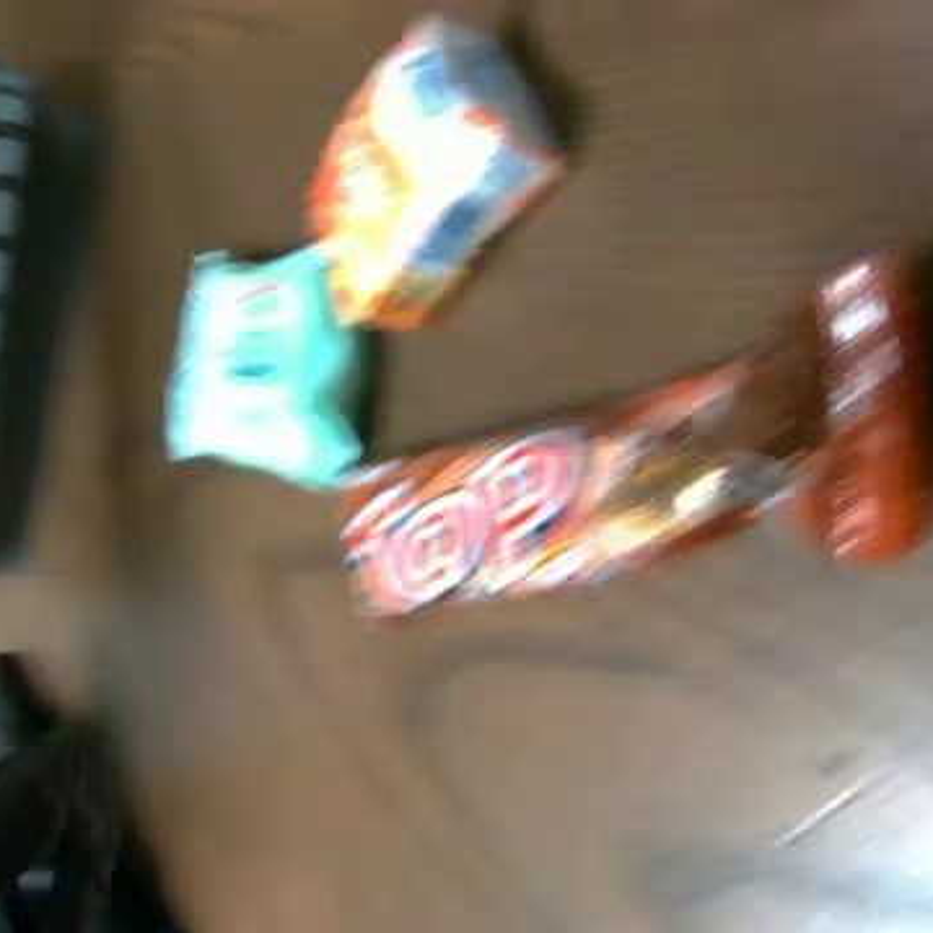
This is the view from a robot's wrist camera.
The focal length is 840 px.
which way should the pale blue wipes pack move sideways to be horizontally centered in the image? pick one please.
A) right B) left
A
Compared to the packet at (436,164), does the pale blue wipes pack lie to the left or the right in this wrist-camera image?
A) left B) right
A
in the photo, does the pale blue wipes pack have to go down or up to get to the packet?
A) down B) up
B
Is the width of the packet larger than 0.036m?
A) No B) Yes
B
